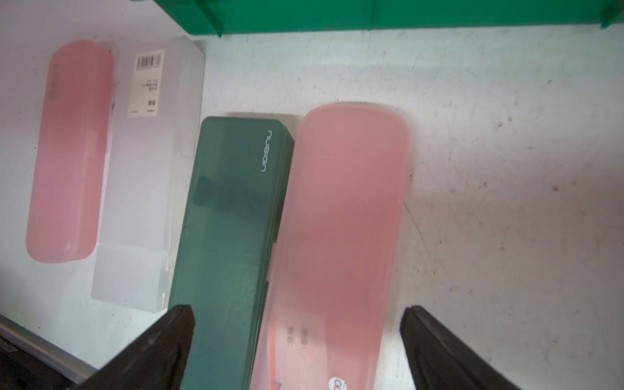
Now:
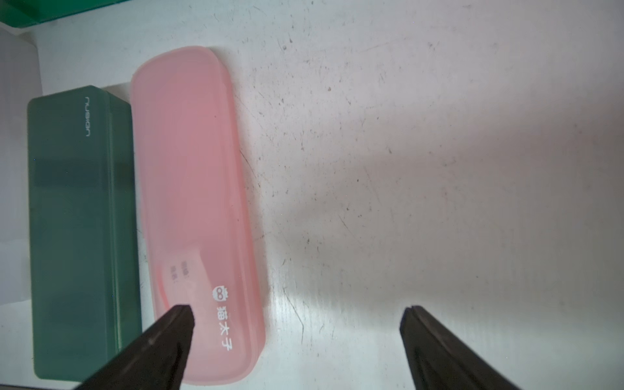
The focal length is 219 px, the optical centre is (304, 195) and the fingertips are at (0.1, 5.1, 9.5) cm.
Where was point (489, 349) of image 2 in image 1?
out of view
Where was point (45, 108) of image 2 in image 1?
[223, 129]
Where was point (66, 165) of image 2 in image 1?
[231, 193]
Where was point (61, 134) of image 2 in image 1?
[232, 159]
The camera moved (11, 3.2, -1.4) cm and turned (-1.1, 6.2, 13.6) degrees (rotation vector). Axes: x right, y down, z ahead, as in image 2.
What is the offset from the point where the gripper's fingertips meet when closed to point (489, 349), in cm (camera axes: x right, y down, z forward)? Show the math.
Same point in image 1: out of view, so can't triangulate
Depth ≈ 13.6 cm
Right of the camera ≈ 11.5 cm
Down from the camera ≈ 9.0 cm
From the fingertips = (right, down, depth) - fingertips = (11.5, 9.0, 13.6) - (0.1, 5.1, 9.5) = (11.4, 3.9, 4.1) cm
Is that point where the fingertips would close? no
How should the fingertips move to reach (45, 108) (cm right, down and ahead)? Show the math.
Same point in image 1: (223, 129)
Lens distortion: small
With the camera's turn undone = (223, 129) rotated by (1.1, -6.2, -13.6) degrees = (180, 146)
Shift in x = 180 - 45 = 135 px
Pixels from centre = 180 - 304 = -124 px
Depth = (focal length · move right - pixels from centre · move ahead) / shift = (219 · 11 - (-124) · (-1.4)) / 135 = (2409 - 173.6) / 135 = 2235.4 / 135 = 16.6 cm
Right of the camera ≈ -19.7 cm
Down from the camera ≈ -6.2 cm
From the fingertips = (right, down, depth) - fingertips = (-19.7, -6.2, 16.6) - (0.1, 5.1, 9.5) = (-19.8, -11.3, 7.1) cm
Is that point where the fingertips would close? no
